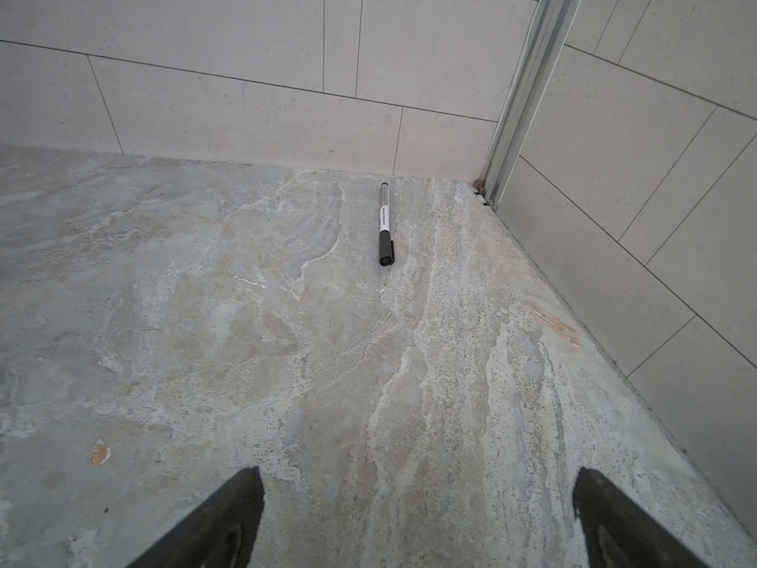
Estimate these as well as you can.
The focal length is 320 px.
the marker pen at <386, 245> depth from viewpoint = 11.7 inches
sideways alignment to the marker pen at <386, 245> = 1.4 inches to the left
